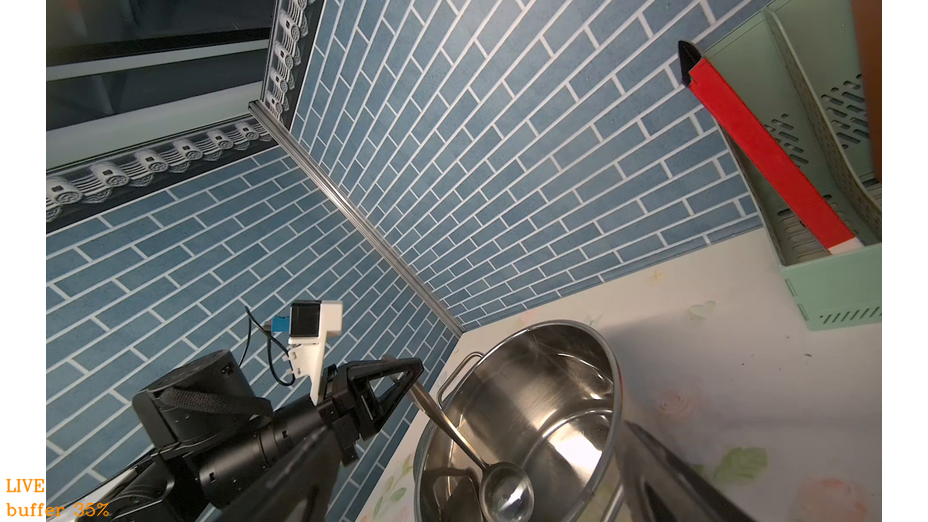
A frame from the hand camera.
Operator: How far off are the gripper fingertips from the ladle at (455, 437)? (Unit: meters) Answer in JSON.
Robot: {"value_m": 0.307}
